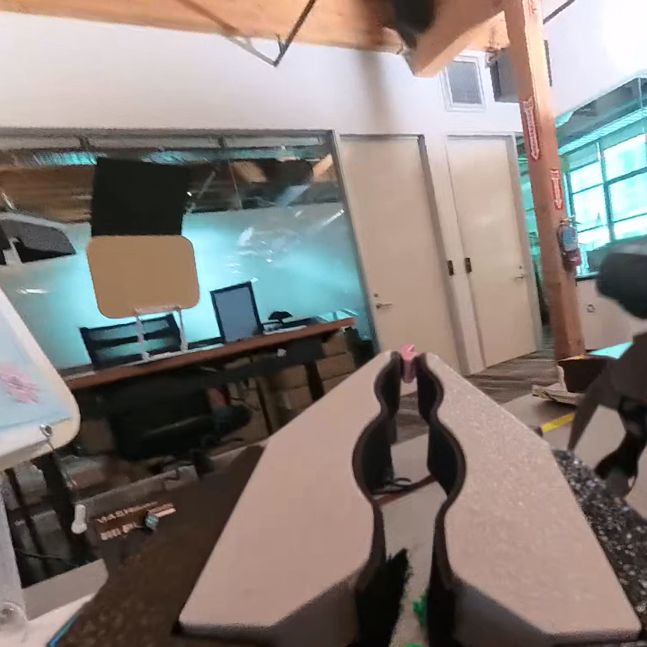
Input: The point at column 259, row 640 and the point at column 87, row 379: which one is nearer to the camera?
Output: point at column 259, row 640
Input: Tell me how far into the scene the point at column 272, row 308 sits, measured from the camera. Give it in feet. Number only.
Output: 14
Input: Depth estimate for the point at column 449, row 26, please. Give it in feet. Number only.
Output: 14
